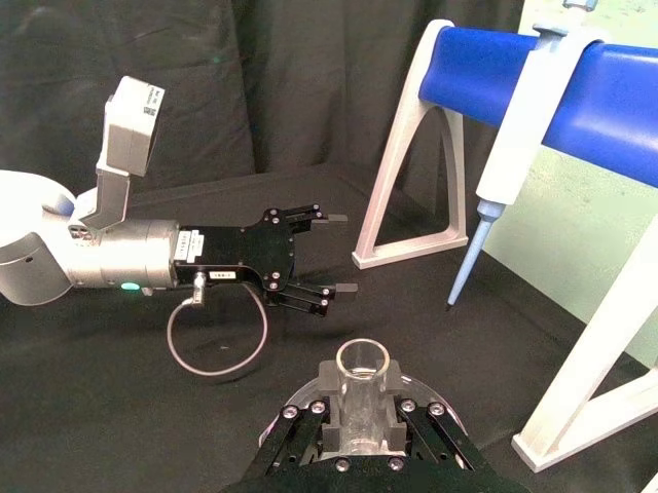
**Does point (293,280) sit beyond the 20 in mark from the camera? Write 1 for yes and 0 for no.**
0

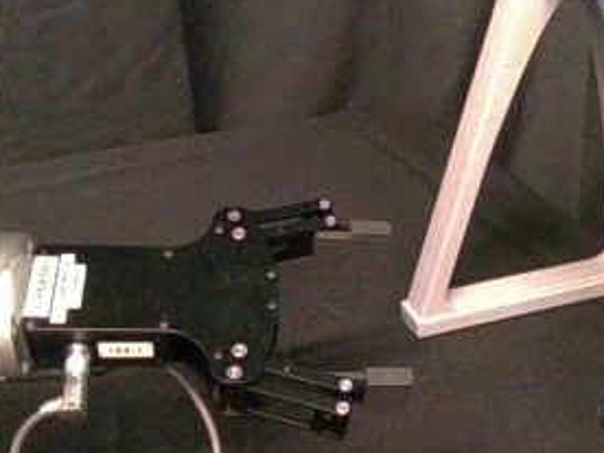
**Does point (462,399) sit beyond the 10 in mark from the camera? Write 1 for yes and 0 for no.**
1

